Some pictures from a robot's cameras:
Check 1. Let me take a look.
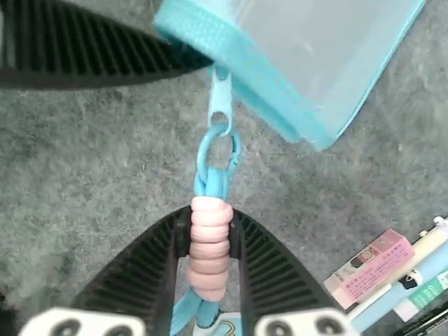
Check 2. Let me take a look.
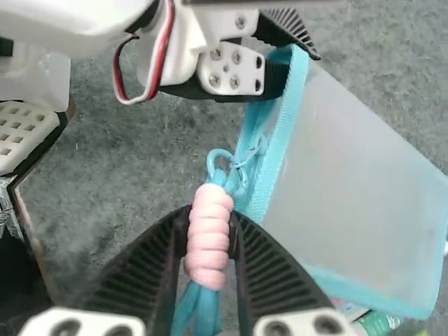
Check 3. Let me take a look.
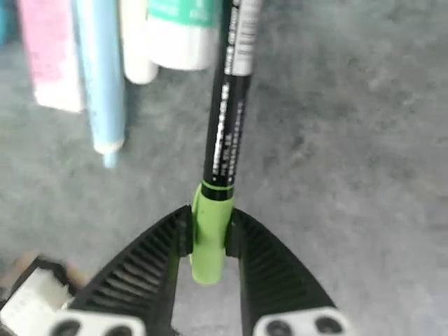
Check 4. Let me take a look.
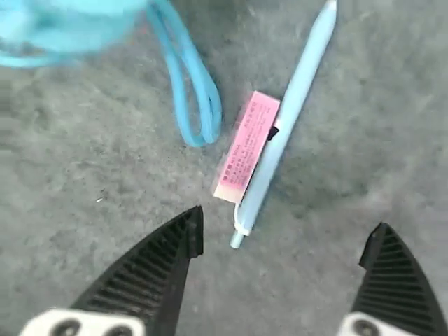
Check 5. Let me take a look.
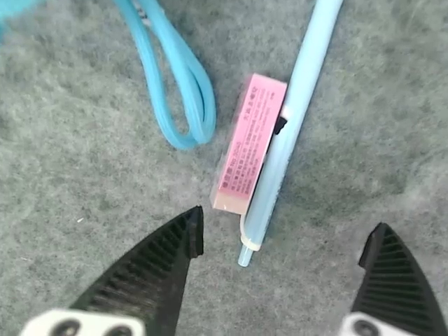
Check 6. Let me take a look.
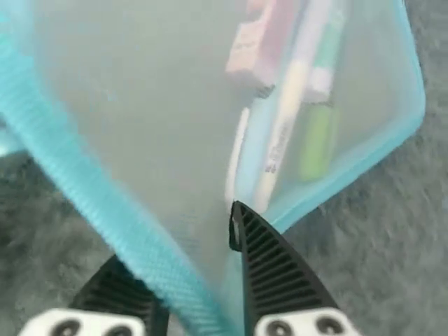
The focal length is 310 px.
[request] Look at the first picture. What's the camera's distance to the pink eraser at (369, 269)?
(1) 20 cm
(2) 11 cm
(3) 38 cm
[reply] (1) 20 cm
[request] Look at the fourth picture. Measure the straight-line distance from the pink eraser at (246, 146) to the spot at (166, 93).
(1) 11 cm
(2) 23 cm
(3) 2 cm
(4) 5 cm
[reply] (4) 5 cm
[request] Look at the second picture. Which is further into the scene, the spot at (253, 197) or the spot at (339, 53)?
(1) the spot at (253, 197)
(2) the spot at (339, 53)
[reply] (2) the spot at (339, 53)
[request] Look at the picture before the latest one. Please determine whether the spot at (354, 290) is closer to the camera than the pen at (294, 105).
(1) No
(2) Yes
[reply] (1) No
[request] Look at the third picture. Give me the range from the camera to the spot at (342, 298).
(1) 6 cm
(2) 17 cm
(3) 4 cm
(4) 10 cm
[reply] (2) 17 cm
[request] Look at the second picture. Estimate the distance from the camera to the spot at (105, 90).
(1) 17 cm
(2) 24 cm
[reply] (2) 24 cm
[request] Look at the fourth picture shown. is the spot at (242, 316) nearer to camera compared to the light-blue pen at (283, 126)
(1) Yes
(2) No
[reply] (2) No
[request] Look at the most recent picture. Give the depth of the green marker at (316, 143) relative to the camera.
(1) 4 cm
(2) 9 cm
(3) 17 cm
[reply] (3) 17 cm
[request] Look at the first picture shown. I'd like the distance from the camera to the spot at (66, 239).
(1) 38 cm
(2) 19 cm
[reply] (2) 19 cm
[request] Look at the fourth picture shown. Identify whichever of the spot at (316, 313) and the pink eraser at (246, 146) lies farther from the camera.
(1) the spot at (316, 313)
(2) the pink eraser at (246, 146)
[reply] (1) the spot at (316, 313)
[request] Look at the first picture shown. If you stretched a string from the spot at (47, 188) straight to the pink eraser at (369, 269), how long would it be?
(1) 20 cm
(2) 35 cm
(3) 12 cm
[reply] (1) 20 cm
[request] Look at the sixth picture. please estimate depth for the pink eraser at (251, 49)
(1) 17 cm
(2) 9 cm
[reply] (1) 17 cm
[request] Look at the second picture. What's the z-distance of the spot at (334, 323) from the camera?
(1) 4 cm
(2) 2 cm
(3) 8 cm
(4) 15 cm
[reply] (3) 8 cm
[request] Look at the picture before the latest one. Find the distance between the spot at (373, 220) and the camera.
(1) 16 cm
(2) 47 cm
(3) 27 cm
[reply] (1) 16 cm
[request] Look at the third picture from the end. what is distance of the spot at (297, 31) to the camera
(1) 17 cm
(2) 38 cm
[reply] (1) 17 cm
